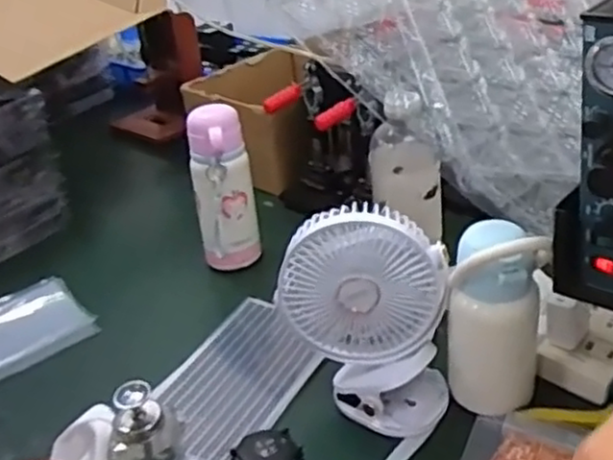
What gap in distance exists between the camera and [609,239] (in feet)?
1.897

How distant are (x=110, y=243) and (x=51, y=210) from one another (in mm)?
105

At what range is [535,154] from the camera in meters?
0.764

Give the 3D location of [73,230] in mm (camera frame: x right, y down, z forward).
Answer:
(-358, -3, 1144)

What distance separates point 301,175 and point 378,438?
50.1cm

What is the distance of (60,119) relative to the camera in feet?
4.960

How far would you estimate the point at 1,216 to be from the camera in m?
1.048

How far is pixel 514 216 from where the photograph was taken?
0.694m

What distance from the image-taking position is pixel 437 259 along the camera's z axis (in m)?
0.664

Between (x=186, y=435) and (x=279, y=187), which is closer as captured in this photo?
(x=186, y=435)

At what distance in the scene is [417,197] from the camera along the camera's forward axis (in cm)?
83.7

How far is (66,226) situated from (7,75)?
25.9 centimetres

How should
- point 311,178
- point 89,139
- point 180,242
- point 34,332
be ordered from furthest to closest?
point 89,139, point 180,242, point 311,178, point 34,332

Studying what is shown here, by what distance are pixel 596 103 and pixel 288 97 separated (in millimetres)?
509

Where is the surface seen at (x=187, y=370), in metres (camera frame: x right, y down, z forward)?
(-0.124, 0.146, 0.790)

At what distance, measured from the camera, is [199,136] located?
0.883 metres

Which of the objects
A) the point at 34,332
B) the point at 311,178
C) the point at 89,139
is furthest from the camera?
the point at 89,139

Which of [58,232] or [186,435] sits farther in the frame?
[58,232]

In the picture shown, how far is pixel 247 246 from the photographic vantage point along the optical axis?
0.957 meters

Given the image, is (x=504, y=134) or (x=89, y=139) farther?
(x=89, y=139)

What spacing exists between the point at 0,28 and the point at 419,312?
854 mm

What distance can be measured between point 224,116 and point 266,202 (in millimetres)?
263

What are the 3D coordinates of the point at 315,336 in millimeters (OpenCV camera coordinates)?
(9, 99, 694)
